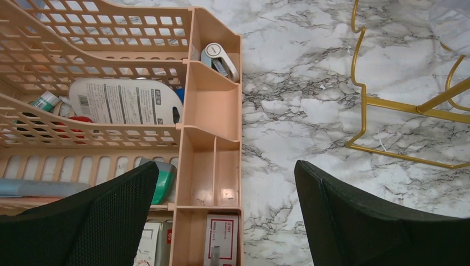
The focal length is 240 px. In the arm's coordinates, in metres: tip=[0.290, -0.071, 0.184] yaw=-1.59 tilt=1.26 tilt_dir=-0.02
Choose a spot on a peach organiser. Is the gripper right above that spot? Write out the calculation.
Peach organiser: at (61, 47)
Spot straight below the gripper: (227, 199)
Gap right in the image ~ -0.177 m
Gap up in the image ~ 0.143 m
Image right, in the arm's axes = (cos(yaw), sin(yaw)) = (cos(-1.59), sin(-1.59)) = (-0.019, -1.000)
Image up, in the arm's axes = (-sin(yaw), cos(yaw)) = (1.000, -0.019)
Move = gap right * image right + gap up * image up = -0.177 * (-0.019, -1.000) + 0.143 * (1.000, -0.019) = (0.146, 0.174) m
Target = tip + move = (0.290, -0.071) + (0.146, 0.174) = (0.436, 0.103) m
Length of the move = sqrt(0.146**2 + 0.174**2) = 0.227 m
Lined up (within 0.02 m)? 0.227 >= 0.02, so no
